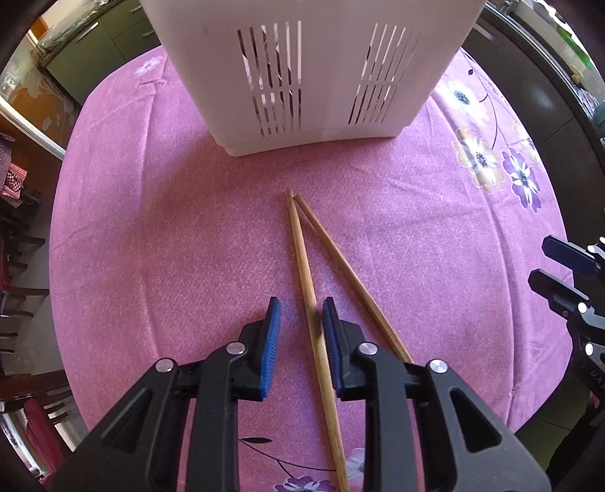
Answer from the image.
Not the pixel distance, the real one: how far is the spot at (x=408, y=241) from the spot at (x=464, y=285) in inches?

About 2.2 inches.

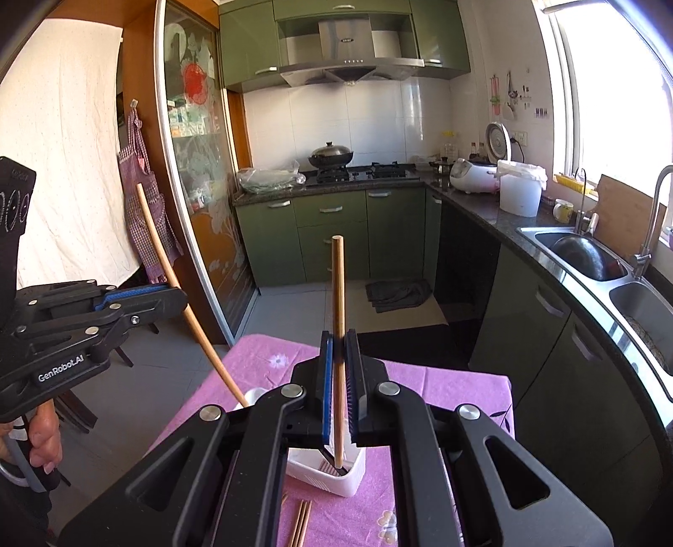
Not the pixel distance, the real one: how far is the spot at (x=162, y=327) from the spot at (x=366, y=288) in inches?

About 66.4 inches.

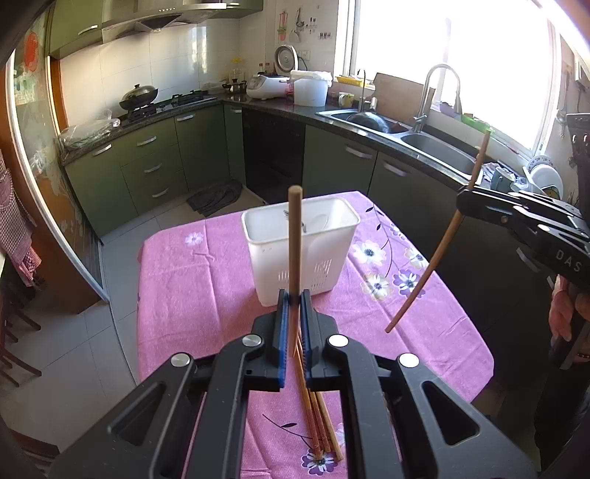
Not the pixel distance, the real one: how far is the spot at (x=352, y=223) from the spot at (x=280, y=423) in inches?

About 11.5 inches.

